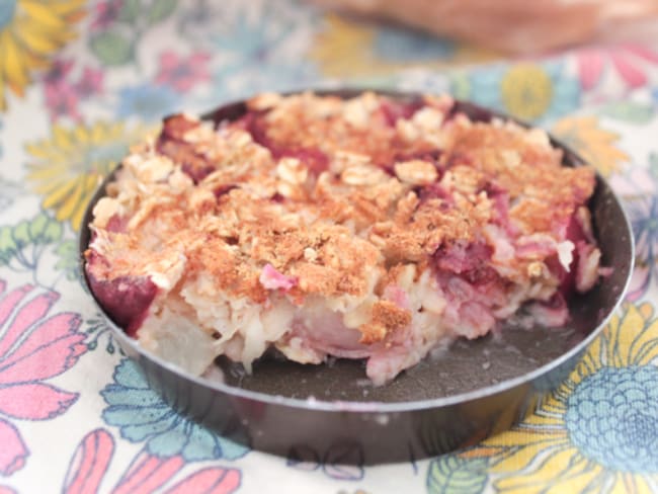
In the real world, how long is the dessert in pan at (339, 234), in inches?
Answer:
Around 4.7 inches, longest side.
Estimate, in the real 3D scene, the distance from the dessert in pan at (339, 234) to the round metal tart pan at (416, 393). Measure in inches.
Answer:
Close to 1.6 inches.
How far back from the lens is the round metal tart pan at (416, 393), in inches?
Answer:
11.0 inches, roughly.
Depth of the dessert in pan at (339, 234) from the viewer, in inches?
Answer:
Approximately 11.2 inches.
